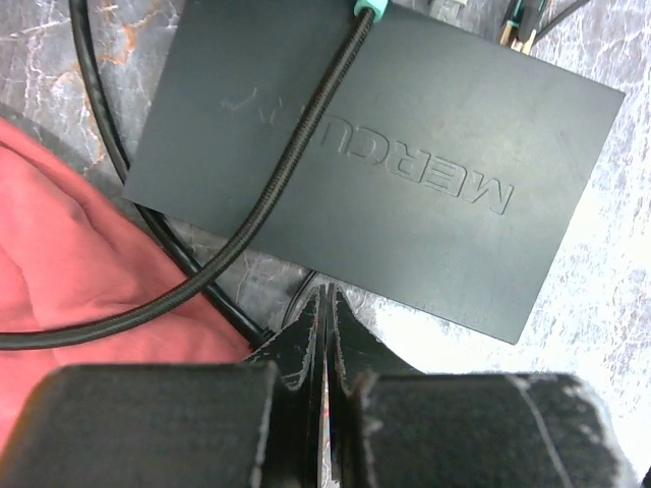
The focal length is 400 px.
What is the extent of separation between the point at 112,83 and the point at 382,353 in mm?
160

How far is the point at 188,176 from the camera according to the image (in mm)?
144

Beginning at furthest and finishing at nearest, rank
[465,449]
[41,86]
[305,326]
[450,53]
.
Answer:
1. [41,86]
2. [450,53]
3. [305,326]
4. [465,449]

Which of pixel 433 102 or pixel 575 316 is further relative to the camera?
pixel 575 316

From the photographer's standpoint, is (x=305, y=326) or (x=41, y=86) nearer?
(x=305, y=326)

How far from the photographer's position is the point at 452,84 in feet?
0.47

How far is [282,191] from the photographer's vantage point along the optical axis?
0.449 ft

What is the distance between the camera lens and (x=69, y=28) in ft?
0.54

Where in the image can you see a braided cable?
(295, 153)

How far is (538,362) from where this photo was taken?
0.18m

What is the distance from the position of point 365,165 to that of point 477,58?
5.5 cm

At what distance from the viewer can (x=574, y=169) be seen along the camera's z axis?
0.14 meters

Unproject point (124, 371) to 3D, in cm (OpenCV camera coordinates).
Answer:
(-1.8, 1.1, 3.4)

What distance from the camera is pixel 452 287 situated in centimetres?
15.0

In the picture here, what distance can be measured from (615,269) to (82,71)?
24.7 centimetres

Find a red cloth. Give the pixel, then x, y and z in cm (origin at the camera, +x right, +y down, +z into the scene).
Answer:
(71, 264), at (-9.4, 0.7, 14.4)

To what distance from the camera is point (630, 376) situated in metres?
0.18

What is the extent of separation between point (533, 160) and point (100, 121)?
17.2cm

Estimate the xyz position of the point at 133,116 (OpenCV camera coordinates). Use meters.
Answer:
(-0.084, -0.055, 0.168)
